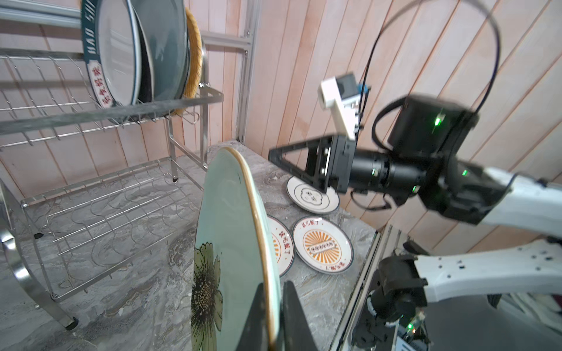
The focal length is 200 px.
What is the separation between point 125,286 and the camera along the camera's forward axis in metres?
0.392

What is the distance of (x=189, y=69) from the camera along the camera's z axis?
0.309 metres

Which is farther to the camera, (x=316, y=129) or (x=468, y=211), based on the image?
(x=316, y=129)

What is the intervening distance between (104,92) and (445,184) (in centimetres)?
55.0

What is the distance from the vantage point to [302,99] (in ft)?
2.451

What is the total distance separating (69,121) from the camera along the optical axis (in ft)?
0.684

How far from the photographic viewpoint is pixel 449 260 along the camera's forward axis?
0.366 m

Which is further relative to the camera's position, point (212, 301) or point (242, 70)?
point (242, 70)

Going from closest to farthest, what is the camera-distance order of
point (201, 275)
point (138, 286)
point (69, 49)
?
1. point (201, 275)
2. point (138, 286)
3. point (69, 49)

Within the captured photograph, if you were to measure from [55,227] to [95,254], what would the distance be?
0.130m

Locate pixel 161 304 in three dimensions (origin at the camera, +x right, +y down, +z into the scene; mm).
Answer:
(-221, 224, 382)

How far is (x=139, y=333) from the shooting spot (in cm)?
34.3

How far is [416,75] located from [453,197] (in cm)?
44.2

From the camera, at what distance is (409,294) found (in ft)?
1.215

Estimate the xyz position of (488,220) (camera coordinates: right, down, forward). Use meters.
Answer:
(0.273, 0.047, 0.252)

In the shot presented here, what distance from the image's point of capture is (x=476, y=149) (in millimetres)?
512

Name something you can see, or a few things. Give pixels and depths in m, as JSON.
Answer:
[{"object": "flower", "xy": [204, 297], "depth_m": 0.202}]

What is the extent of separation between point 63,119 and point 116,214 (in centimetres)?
38.7
